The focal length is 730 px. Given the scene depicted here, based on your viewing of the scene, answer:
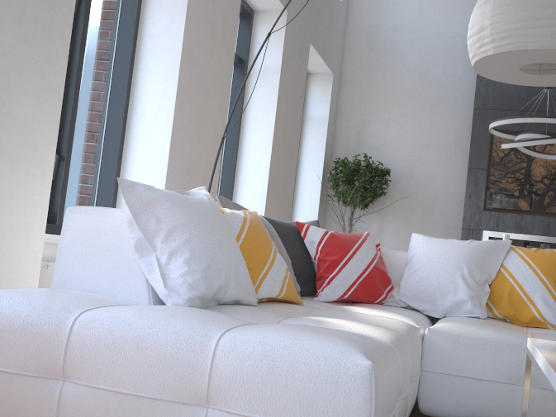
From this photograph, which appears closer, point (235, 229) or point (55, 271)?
point (55, 271)

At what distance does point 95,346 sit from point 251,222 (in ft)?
3.86

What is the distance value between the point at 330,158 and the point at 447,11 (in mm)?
2391

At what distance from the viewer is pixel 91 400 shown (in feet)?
6.21

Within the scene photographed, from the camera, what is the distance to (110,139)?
489 centimetres

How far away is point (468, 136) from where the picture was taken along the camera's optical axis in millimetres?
9281

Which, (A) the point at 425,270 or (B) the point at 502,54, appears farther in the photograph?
(A) the point at 425,270

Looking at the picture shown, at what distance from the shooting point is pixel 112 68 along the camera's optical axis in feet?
16.2

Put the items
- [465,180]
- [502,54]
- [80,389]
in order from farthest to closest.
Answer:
[465,180]
[502,54]
[80,389]

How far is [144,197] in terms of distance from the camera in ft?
7.95

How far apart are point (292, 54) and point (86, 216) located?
5255 millimetres

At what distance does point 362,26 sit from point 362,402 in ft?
28.3

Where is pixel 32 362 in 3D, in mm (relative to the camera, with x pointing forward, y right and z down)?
(1945, -657, 412)

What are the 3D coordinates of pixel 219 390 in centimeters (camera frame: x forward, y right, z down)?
(180, -14, 45)

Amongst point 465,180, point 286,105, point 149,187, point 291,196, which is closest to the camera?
point 149,187

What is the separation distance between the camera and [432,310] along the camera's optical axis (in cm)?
363

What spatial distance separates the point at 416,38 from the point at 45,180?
704 cm

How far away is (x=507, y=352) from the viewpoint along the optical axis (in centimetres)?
291

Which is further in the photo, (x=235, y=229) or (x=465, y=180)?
(x=465, y=180)

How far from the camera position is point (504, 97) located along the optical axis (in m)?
8.89

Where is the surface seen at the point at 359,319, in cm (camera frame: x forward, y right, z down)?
(269, 30, 41)

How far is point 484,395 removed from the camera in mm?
2908

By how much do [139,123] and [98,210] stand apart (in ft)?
8.11
